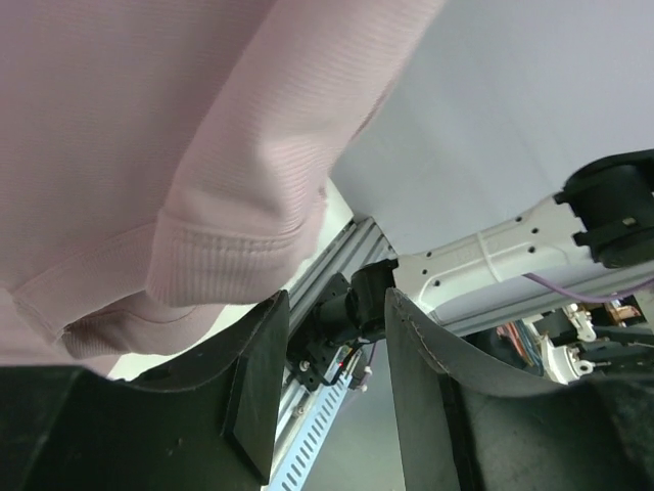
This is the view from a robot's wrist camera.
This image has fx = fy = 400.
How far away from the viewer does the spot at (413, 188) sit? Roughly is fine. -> Approximately 77 cm.
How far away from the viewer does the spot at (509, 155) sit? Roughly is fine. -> Approximately 68 cm.
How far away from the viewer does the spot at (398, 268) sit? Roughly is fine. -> Approximately 47 cm.
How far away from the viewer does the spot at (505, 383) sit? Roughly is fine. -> Approximately 6 cm.
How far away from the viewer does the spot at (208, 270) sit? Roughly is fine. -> Approximately 13 cm.
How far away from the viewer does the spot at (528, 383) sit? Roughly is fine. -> Approximately 4 cm.
